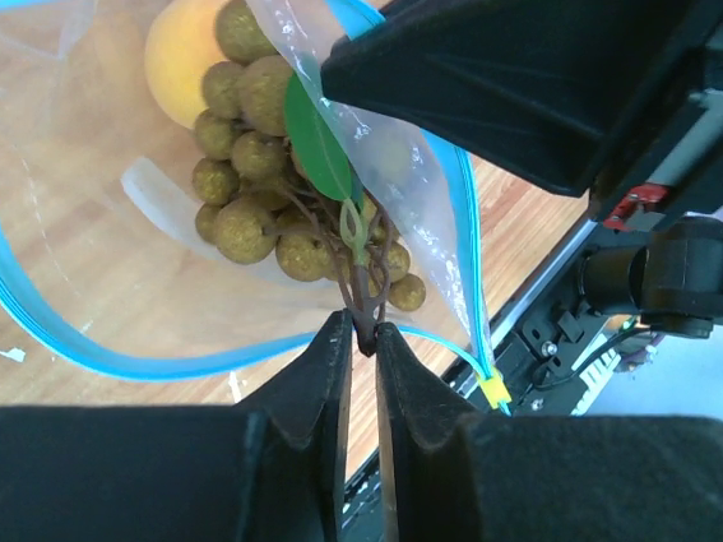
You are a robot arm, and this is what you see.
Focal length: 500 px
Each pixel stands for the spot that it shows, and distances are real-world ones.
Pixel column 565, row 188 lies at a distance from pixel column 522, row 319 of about 331 mm.
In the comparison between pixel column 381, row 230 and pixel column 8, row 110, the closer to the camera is pixel column 381, row 230.
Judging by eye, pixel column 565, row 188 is 132 mm from the camera.
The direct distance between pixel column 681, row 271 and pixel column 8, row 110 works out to 460 mm.
